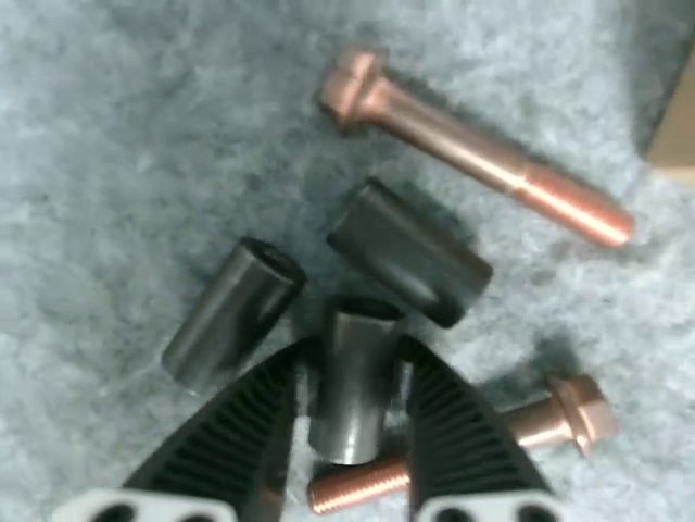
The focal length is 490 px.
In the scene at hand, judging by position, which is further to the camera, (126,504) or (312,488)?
(312,488)

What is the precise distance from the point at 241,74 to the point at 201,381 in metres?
0.068

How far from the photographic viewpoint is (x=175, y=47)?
0.107 meters

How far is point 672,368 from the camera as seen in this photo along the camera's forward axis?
0.383 ft

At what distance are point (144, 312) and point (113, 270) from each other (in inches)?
0.49

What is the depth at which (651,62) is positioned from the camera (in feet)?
0.342

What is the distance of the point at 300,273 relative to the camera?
111 millimetres

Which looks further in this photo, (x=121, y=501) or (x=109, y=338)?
(x=109, y=338)

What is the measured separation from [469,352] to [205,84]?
3.40 inches

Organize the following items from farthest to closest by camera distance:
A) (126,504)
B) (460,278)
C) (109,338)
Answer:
(109,338) > (460,278) > (126,504)

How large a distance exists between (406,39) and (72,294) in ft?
0.322

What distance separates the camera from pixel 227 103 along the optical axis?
10.9 centimetres

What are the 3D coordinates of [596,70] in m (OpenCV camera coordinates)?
(0.050, -0.041, 0.105)

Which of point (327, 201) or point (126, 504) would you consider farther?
point (327, 201)

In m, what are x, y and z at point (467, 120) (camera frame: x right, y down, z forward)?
(0.023, -0.031, 0.107)

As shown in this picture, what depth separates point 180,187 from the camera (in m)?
0.113

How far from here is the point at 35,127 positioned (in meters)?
0.113

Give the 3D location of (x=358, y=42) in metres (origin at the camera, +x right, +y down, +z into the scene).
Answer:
(0.000, -0.047, 0.105)

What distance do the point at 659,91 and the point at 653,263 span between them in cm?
3.8

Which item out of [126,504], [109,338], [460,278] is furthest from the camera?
[109,338]

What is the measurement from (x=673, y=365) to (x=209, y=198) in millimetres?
116

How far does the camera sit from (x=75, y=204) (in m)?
0.115

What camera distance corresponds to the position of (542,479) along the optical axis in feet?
0.270
